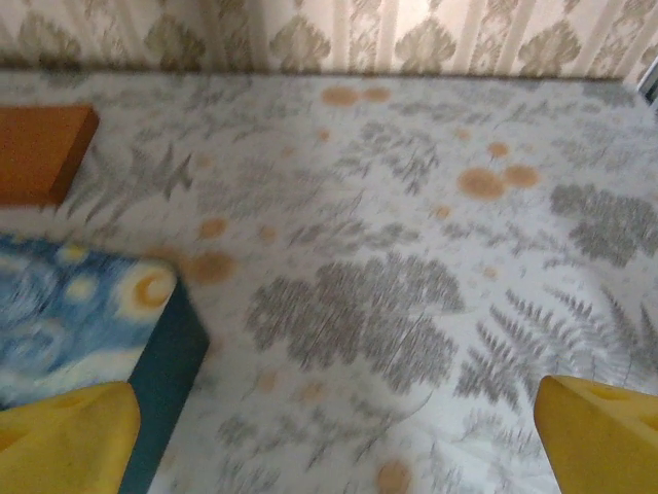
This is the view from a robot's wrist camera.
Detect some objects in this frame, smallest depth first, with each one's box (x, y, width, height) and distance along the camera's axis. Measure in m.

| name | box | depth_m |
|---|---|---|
| blue painted box | [0, 235, 209, 259] | 0.196 |
| orange rectangular block | [0, 105, 99, 101] | 0.353 |

